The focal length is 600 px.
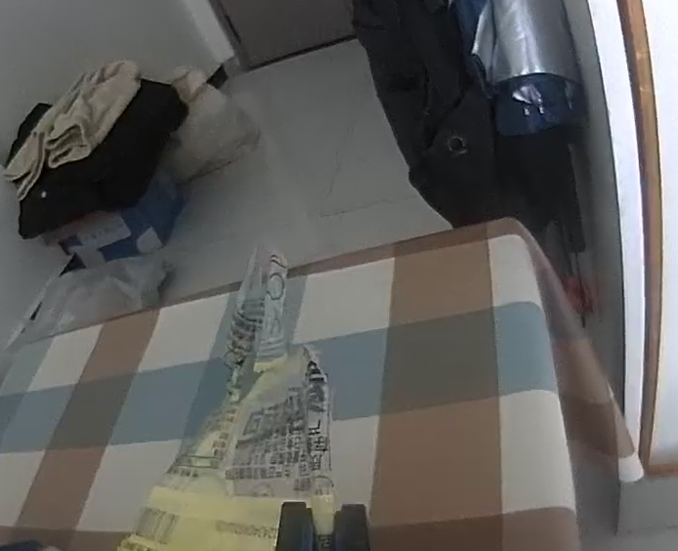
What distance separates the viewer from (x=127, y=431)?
0.37 meters

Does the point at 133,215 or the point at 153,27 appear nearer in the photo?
the point at 133,215

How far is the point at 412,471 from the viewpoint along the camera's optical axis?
271mm

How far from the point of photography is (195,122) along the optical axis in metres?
1.65

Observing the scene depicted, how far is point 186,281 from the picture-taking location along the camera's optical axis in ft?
4.46

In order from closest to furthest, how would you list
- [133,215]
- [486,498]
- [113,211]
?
[486,498], [113,211], [133,215]

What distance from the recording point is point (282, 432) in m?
0.13

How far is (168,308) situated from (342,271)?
0.15 m

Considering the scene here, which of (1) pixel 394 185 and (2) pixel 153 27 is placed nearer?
(1) pixel 394 185

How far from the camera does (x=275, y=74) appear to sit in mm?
2408

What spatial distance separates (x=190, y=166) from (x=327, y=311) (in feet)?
4.77

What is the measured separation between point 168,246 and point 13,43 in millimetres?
783

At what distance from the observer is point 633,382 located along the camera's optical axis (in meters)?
0.44

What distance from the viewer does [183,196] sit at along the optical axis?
1746mm

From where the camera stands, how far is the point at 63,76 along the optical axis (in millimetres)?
1659

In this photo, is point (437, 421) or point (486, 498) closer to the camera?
point (486, 498)

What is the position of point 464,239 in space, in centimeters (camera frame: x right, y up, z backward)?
(8.1, 2.4, -38.7)

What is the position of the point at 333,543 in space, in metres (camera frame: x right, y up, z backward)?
(-0.001, -0.049, -0.103)

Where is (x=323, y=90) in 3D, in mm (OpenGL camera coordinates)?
(-50, 649, -2043)

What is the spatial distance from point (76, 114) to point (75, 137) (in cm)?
5.3

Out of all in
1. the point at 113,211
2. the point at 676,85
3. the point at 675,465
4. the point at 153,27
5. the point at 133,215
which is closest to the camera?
the point at 676,85

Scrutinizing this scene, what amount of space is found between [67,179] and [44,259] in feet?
1.00

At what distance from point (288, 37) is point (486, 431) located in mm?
2554
